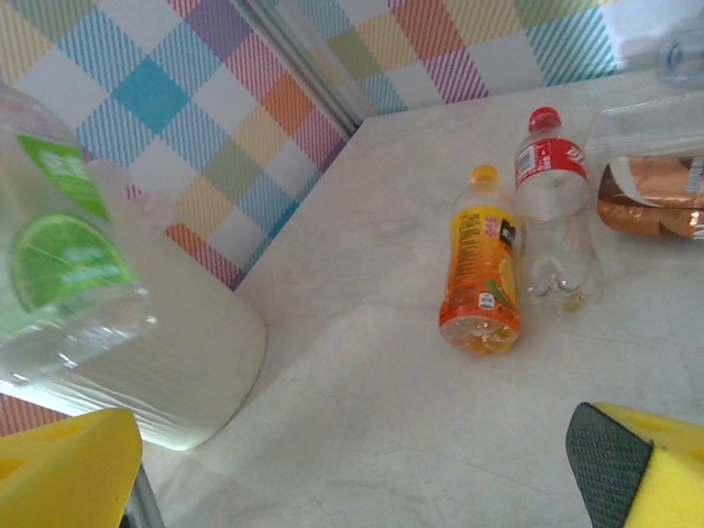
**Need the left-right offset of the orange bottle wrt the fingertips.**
right: 10.8 centimeters

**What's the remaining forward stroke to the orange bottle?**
24.8 centimeters

